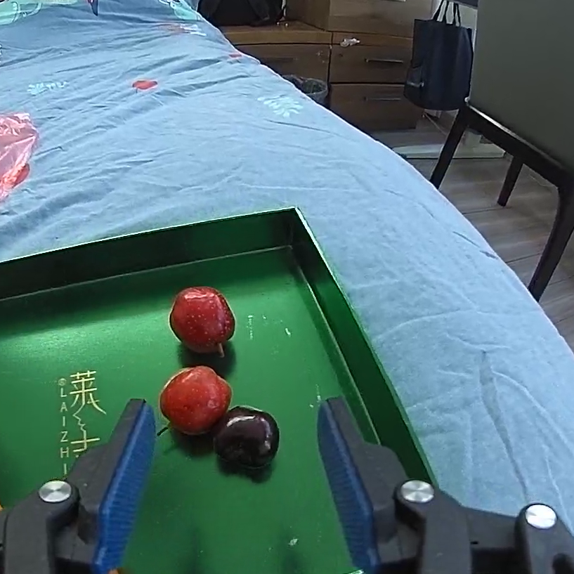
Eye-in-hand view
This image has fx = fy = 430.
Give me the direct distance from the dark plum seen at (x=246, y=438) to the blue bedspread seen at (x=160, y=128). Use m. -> 0.395
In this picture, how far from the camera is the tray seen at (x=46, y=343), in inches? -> 9.7
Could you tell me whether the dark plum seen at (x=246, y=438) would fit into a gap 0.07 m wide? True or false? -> True
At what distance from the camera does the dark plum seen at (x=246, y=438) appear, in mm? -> 183
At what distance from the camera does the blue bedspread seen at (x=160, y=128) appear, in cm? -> 46.8
